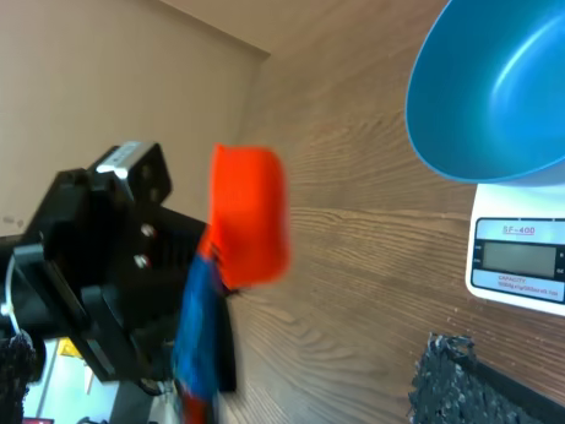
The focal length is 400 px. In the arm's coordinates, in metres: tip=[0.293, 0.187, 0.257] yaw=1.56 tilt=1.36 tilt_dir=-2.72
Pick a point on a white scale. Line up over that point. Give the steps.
White scale: at (546, 235)
Going straight down, the gripper lands at: (227, 359)
Offset right in the picture: about -0.015 m (as if seen from straight overhead; perspective puts the point's pixel right of the landing spot)
Offset up in the picture: about 0.125 m
Picture right, in the arm's axes = (cos(yaw), sin(yaw)) = (cos(1.56), sin(1.56)) = (0.011, 1.000)
Picture up, in the arm's axes = (-sin(yaw), cos(yaw)) = (-1.000, 0.011)
Move = offset right * picture right + offset up * picture up = -0.015 * (0.011, 1.000) + 0.125 * (-1.000, 0.011) = (-0.125, -0.014) m
Target = tip + move = (0.293, 0.187) + (-0.125, -0.014) = (0.168, 0.173) m
Length of the move = sqrt((-0.125)^2 + (-0.014)^2) = 0.126 m
Lined up to begin with (within 0.02 m)? 0.126 >= 0.02, so no
